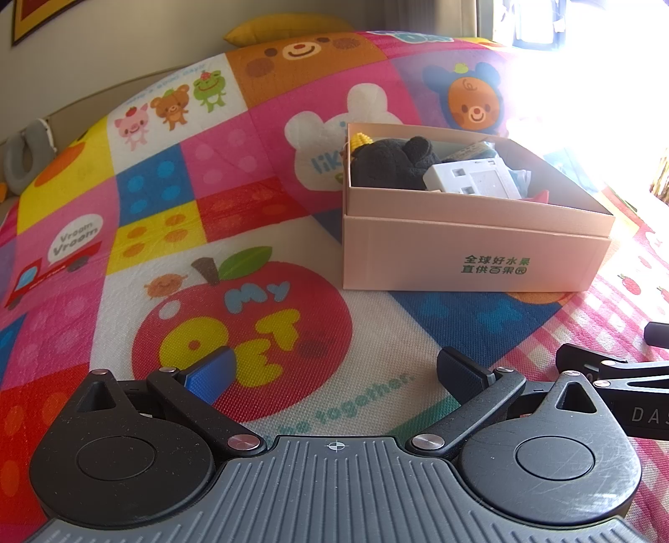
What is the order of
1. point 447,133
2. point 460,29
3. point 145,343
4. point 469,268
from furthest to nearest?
point 460,29 → point 447,133 → point 469,268 → point 145,343

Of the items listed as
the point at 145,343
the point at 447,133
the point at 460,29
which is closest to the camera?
the point at 145,343

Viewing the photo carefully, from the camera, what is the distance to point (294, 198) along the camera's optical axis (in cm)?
31.5

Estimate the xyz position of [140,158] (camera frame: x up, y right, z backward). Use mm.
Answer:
(149, -248, -321)

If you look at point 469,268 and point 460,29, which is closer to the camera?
point 469,268

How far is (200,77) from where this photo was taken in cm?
33.2

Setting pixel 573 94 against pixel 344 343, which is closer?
pixel 344 343

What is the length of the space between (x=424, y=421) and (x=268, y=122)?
1.157ft

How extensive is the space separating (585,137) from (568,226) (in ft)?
1.478

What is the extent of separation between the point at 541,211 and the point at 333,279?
0.142m

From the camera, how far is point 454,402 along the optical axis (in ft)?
0.441

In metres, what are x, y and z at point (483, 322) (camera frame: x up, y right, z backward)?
(-0.028, 0.090, -0.175)

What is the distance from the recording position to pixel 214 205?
304 mm

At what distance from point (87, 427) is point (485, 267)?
206 millimetres

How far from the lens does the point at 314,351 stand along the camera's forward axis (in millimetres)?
161

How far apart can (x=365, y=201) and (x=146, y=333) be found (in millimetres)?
151

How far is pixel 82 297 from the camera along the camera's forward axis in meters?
0.190

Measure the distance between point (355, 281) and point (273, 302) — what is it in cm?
5.2

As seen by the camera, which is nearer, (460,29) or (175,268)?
(175,268)

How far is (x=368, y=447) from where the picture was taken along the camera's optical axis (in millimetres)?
59

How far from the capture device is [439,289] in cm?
19.4

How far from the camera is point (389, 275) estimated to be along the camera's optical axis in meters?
0.189

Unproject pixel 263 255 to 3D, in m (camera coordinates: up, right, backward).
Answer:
(0.016, -0.054, -0.231)
